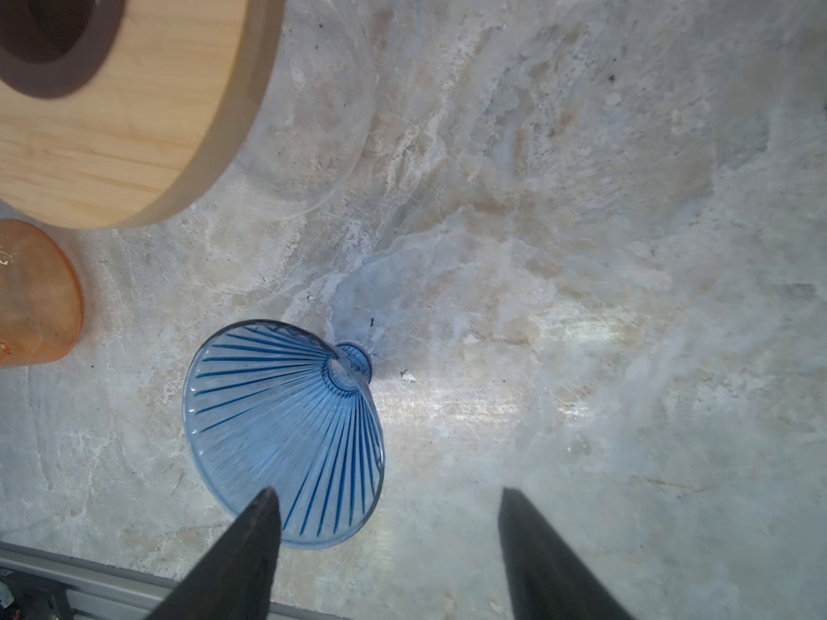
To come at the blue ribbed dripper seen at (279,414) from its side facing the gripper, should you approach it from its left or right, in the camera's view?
right

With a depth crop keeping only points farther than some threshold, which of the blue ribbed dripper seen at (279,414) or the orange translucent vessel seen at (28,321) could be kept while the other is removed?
the orange translucent vessel

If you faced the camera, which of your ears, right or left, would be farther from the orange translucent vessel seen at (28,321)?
left

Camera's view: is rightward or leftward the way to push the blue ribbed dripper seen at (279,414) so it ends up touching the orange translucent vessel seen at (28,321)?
leftward

